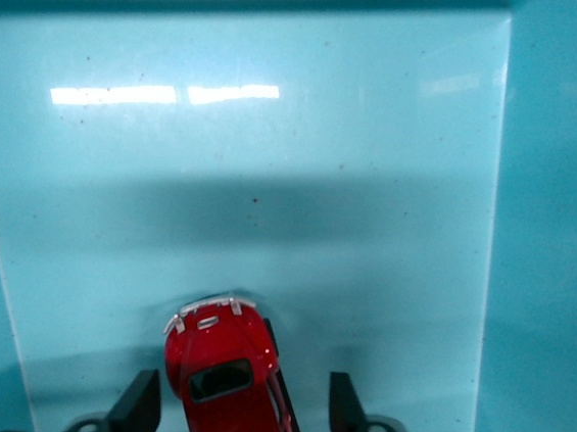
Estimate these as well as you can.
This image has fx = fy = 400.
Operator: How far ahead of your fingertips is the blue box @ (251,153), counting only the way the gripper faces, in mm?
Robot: I'd say 9mm.
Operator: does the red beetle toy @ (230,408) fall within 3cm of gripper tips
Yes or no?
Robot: yes
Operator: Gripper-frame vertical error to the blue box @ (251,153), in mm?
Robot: It's 97mm up.
